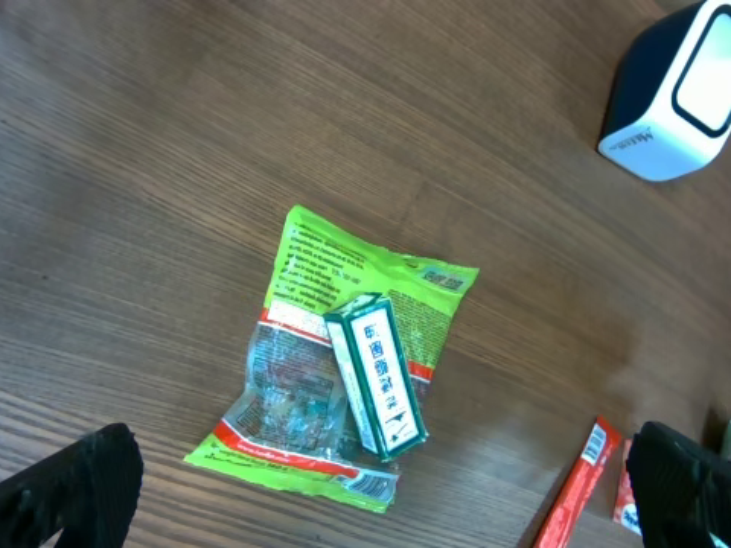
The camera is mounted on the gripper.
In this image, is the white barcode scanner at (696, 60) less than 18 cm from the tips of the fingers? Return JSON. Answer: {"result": false}
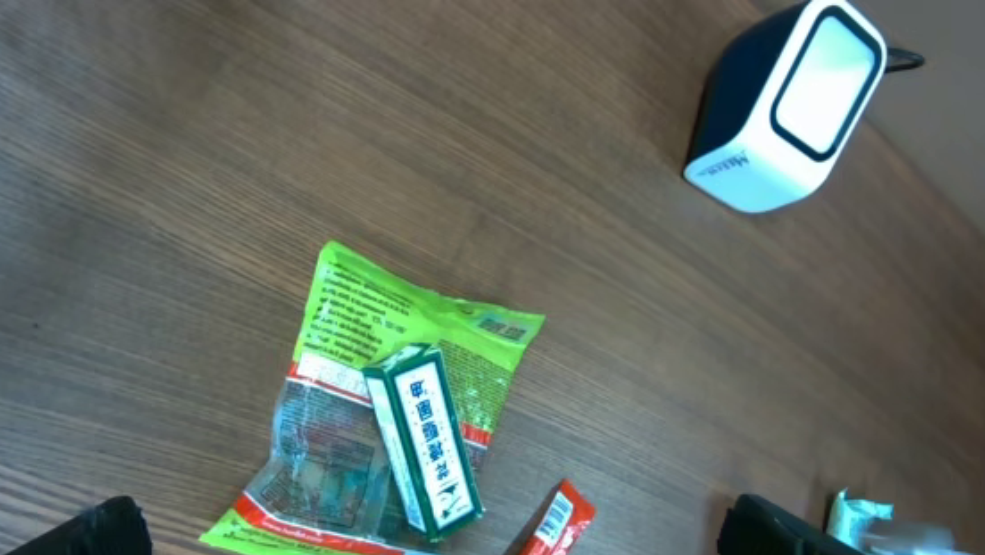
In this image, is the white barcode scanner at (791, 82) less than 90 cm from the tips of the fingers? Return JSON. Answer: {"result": true}
